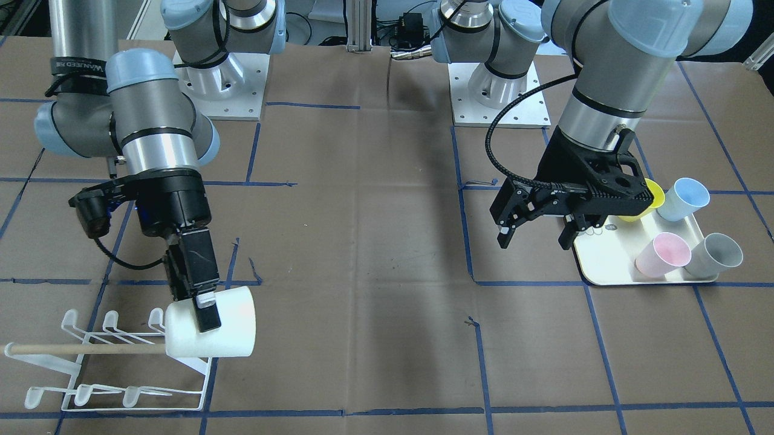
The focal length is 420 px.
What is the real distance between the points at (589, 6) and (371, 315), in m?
0.612
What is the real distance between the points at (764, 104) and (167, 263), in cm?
152.0
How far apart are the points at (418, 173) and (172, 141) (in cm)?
61.4
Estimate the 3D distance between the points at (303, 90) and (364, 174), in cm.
31.1
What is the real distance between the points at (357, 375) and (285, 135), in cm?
59.7
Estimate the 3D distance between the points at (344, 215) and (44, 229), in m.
0.621
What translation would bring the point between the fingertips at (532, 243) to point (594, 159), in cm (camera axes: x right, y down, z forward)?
1.7, -9.5, -13.8
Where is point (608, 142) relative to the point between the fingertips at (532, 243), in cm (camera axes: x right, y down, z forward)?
2.8, -11.2, -14.6
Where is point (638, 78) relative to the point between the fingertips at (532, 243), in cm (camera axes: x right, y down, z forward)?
3.3, -16.2, -18.9
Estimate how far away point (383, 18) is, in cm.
228.3
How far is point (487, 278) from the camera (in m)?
0.872
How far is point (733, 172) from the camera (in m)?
1.048
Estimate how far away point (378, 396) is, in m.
0.748
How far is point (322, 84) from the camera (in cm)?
112.6
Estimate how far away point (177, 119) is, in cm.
48.6
